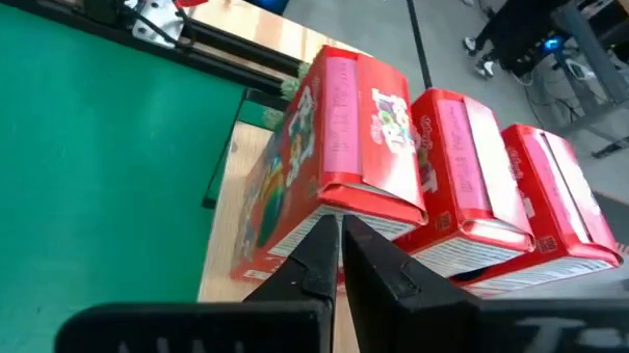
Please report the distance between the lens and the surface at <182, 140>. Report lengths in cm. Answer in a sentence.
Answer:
The surface at <182, 140> lies at roughly 38.8 centimetres from the camera.
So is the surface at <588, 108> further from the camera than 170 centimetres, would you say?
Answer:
yes
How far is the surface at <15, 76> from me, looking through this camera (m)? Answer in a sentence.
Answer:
The surface at <15, 76> has a depth from the camera of 0.342 metres.
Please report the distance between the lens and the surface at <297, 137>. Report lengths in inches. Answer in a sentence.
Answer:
The surface at <297, 137> is at a depth of 5.5 inches.
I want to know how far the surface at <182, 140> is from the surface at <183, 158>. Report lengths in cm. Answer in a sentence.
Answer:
The 3D distance between the surface at <182, 140> and the surface at <183, 158> comes to 2.4 centimetres.
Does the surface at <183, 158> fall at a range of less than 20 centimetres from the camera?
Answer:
no
